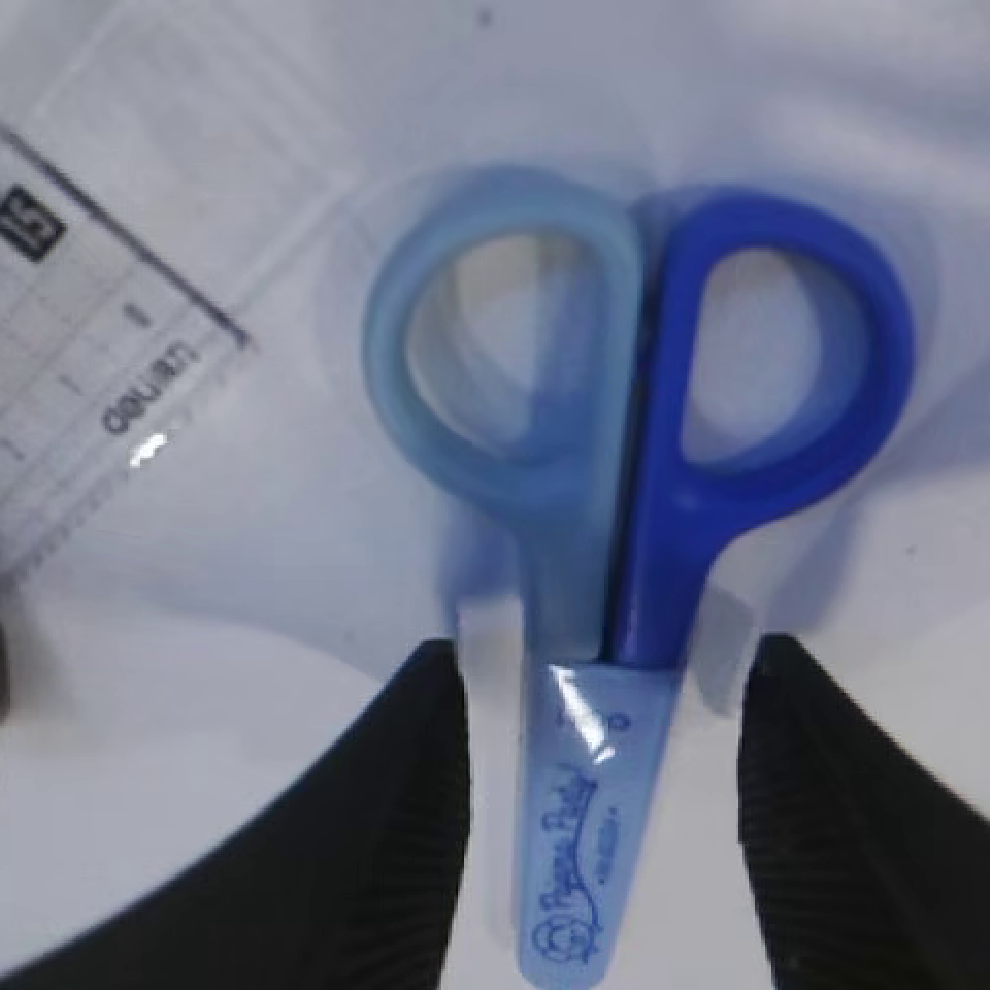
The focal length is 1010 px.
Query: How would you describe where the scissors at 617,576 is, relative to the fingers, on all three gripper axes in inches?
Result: 0.1 inches to the right, 0.6 inches up and 0.1 inches back
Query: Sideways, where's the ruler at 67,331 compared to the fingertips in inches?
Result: 1.8 inches to the left
